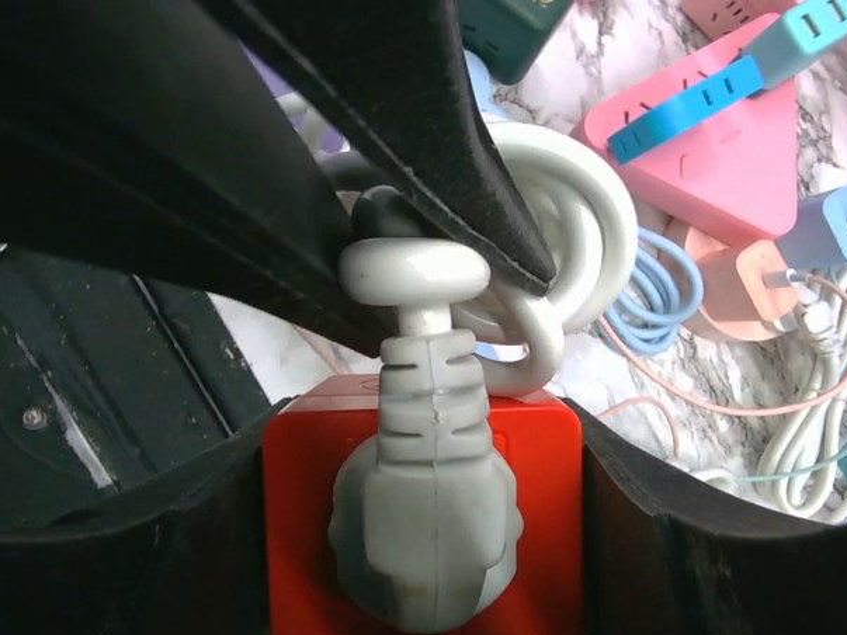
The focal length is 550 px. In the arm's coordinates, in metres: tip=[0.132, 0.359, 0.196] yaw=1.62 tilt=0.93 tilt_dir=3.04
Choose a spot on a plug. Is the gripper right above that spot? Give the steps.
Plug: pixel (835, 232)
Going straight down, the gripper lands at: (430, 412)
Gap right in the image: about 0.246 m
Gap up in the image: about 0.085 m
Image right, in the arm's axes = (cos(yaw), sin(yaw)) = (cos(1.62), sin(1.62)) = (-0.049, 0.999)
Image up, in the arm's axes = (-sin(yaw), cos(yaw)) = (-0.999, -0.049)
Move = gap right * image right + gap up * image up = 0.246 * (-0.049, 0.999) + 0.085 * (-0.999, -0.049) = (-0.097, 0.242) m
Target = tip + move = (0.132, 0.359) + (-0.097, 0.242) = (0.035, 0.601) m
Length of the move = sqrt((-0.097)^2 + 0.242^2) = 0.261 m
Lined up (within 0.02 m)? 0.261 >= 0.02, so no
